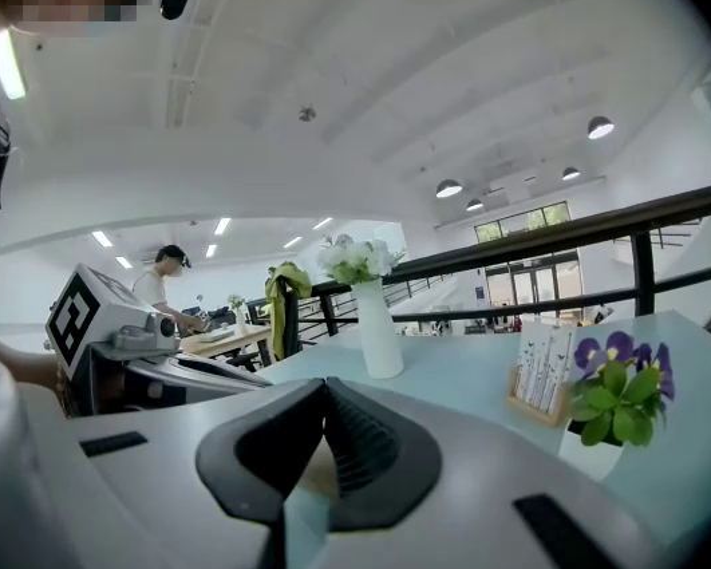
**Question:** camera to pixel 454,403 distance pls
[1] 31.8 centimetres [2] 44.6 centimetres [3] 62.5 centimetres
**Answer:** [1] 31.8 centimetres

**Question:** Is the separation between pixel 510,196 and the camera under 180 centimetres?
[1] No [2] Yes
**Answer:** [1] No

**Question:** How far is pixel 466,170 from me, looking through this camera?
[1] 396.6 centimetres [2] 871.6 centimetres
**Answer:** [1] 396.6 centimetres

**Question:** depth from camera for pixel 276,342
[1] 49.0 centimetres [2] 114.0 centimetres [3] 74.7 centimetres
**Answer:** [2] 114.0 centimetres

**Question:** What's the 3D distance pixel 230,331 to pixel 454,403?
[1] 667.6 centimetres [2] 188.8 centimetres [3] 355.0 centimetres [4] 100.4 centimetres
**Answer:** [2] 188.8 centimetres

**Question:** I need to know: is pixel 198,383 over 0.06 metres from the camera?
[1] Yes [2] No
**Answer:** [1] Yes

